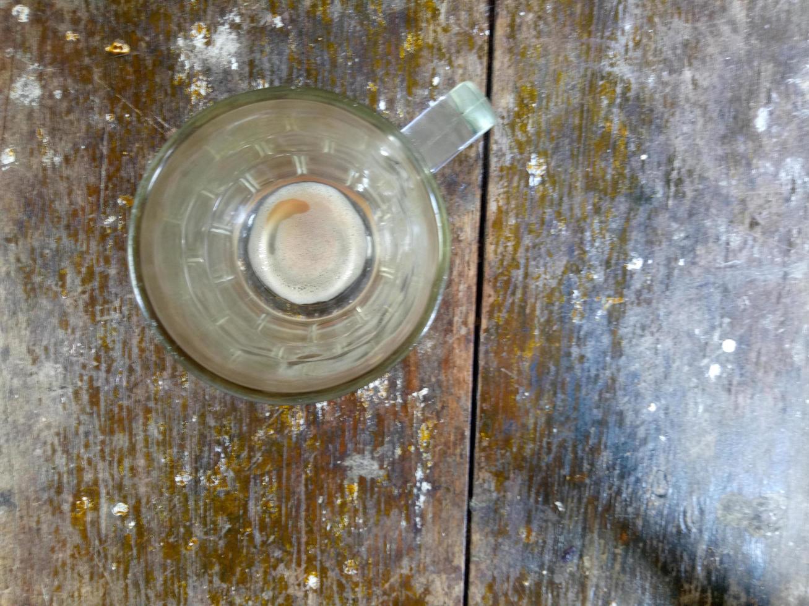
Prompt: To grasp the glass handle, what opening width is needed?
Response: 15 millimetres

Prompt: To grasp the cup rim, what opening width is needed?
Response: 83 millimetres

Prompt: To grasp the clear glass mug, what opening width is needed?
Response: 88 millimetres

